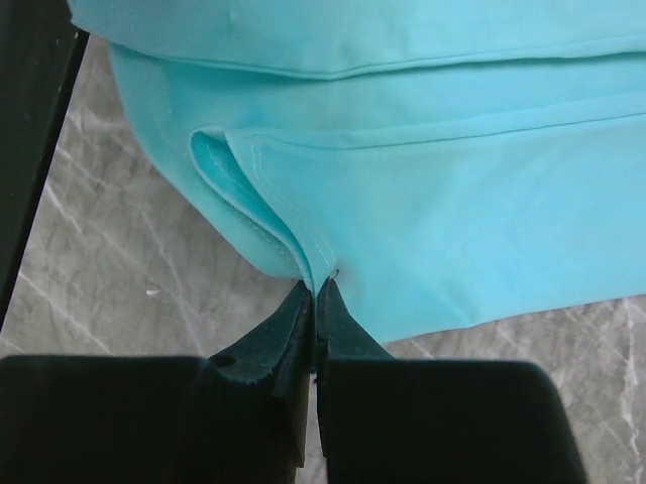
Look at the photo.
Input: i need the depth for the spot at 538,286
Reply in plain English.
Output: About 216 millimetres.
Input: how far apart the spot at 630,117 and the spot at 74,84
Reply in plain English.
Output: approx 290 millimetres
Input: I want to know how far the spot at 321,281 is from the camera. Reply in plain English.
Output: It's about 140 millimetres away.
Input: Tell me the distance from the viewpoint to the spot at 278,318. Reply in plain English.
Output: 103 millimetres or so.
